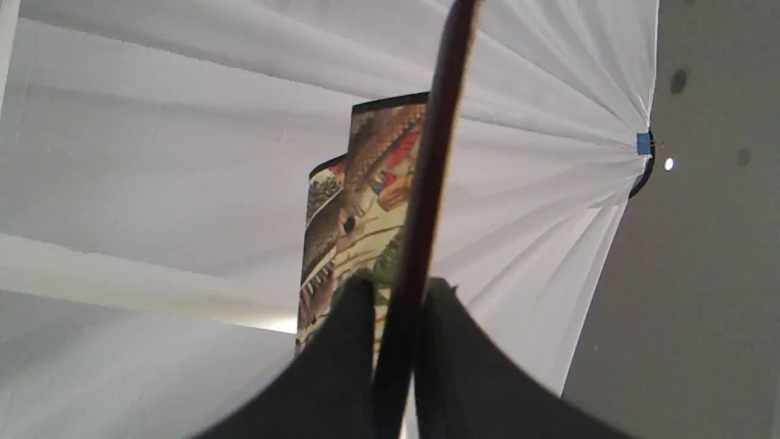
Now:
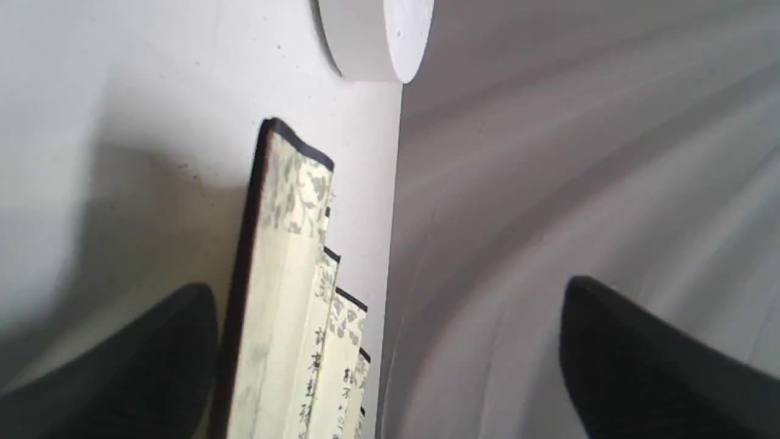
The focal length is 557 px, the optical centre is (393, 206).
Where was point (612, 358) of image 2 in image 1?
on the gripper
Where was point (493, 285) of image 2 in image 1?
out of view
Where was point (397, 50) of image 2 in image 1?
out of view
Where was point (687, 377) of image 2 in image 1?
on the gripper
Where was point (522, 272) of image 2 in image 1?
out of view
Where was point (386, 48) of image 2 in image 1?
out of view
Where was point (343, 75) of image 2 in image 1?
out of view
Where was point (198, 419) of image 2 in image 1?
on the gripper
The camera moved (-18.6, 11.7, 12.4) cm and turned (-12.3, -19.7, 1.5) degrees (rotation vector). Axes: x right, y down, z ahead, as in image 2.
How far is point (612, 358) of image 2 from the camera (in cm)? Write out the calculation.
In image 1: it moves with the camera, so can't triangulate
Depth by eye ≈ 9.9 cm
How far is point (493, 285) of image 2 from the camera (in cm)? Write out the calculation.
In image 1: out of view, so can't triangulate
Depth by eye ≈ 128.3 cm
